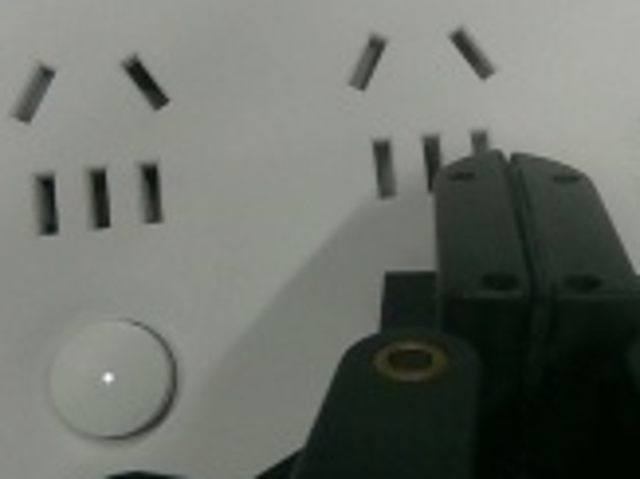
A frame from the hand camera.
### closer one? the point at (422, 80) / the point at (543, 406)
the point at (543, 406)

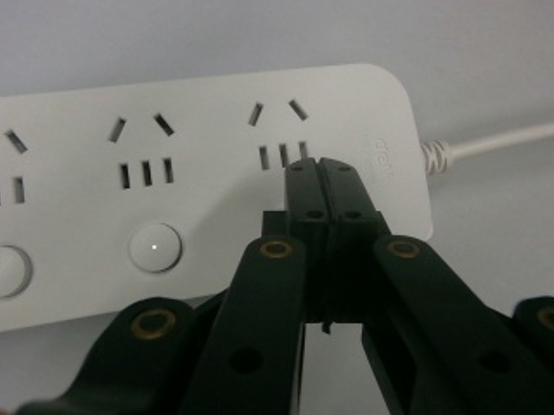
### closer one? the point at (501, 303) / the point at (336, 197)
the point at (336, 197)

